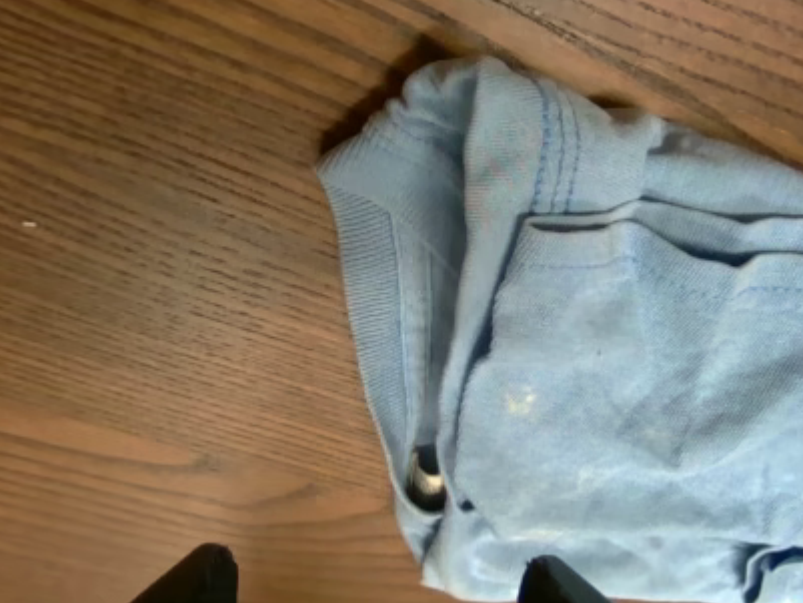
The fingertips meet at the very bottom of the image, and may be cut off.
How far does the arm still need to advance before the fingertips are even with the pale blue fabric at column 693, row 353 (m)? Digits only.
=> 0.090
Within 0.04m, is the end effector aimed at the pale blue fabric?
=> No.
